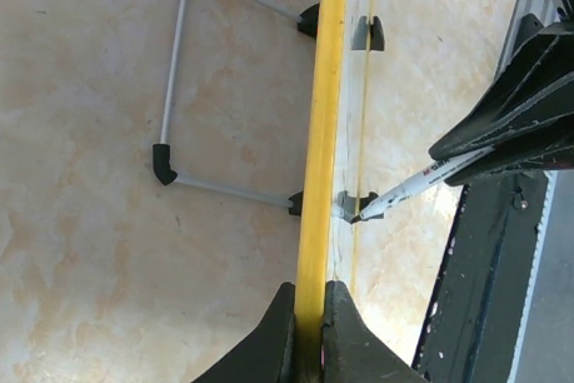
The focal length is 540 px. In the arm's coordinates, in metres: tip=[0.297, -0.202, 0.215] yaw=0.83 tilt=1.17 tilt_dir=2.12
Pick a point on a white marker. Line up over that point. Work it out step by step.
White marker: pixel (445, 168)
Going straight down, the gripper lands at: (121, 319)
Gap right in the picture ≈ 0.117 m
Gap up in the picture ≈ 0.073 m
Picture right, in the arm's axes = (cos(yaw), sin(yaw)) = (cos(0.83), sin(0.83)) = (0.675, 0.738)
Picture up, in the arm's axes = (-sin(yaw), cos(yaw)) = (-0.738, 0.675)
Move = gap right · picture right + gap up · picture up = 0.117 · (0.675, 0.738) + 0.073 · (-0.738, 0.675) = (0.025, 0.136) m
New position = tip + move = (0.297, -0.202) + (0.025, 0.136) = (0.322, -0.066) m
Length of the move = √(0.025² + 0.136²) = 0.138 m
Lined up already (within 0.02 m)? 0.138 ≥ 0.02, so no
